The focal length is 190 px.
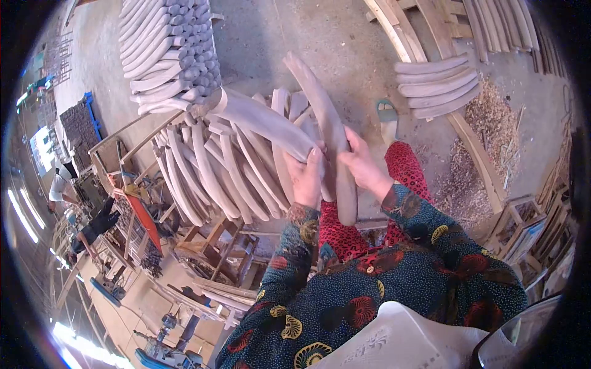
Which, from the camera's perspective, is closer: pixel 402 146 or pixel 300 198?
pixel 300 198

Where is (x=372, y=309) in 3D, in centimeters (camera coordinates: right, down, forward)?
(8.9, 15.8, 16.7)

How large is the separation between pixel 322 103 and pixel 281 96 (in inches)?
9.45

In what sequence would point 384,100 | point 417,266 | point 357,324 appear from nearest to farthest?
1. point 357,324
2. point 417,266
3. point 384,100

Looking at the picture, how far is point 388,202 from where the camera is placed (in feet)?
1.086

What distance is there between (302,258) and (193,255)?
4.158 feet

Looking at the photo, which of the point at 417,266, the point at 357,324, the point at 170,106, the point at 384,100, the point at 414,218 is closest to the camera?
the point at 357,324

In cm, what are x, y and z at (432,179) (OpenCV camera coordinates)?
(89.8, 2.5, 101.8)

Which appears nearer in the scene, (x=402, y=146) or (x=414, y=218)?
(x=414, y=218)

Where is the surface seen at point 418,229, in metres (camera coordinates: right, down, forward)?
(0.235, 0.105, 0.299)

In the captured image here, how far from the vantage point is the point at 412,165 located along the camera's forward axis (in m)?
0.558

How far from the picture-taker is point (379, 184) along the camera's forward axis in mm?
339

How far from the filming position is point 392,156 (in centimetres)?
71.4

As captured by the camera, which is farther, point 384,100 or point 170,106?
point 384,100

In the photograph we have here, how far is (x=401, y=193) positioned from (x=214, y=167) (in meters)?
0.635

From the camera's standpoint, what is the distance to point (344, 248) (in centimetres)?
56.4

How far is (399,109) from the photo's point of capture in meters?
0.854

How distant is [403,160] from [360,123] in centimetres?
41.9

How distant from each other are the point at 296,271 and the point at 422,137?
3.317ft

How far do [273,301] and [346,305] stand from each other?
126mm

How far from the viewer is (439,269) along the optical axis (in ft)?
0.544

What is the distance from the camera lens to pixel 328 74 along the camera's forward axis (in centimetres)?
84.4

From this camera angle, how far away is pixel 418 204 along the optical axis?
307 millimetres
